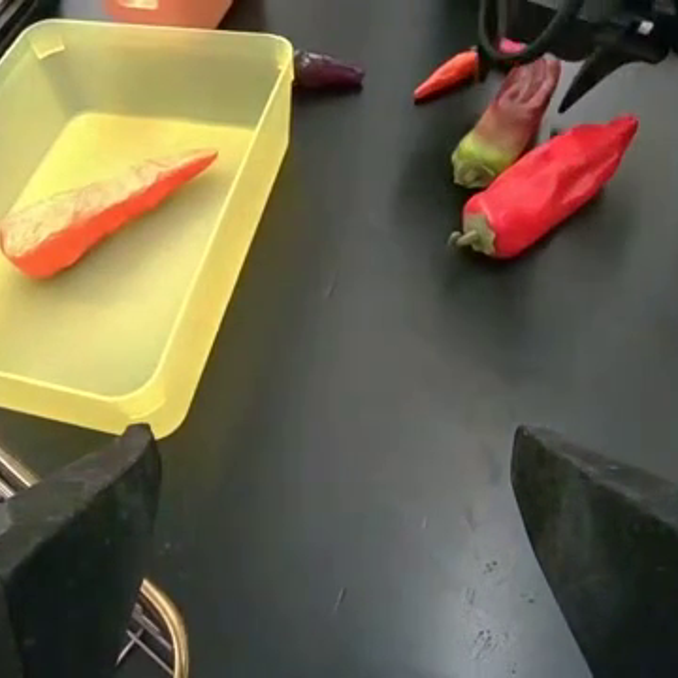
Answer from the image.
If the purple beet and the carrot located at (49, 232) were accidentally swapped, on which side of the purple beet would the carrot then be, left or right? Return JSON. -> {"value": "right"}
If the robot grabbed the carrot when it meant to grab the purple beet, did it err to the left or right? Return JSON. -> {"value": "left"}
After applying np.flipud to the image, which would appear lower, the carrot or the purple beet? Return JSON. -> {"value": "the purple beet"}
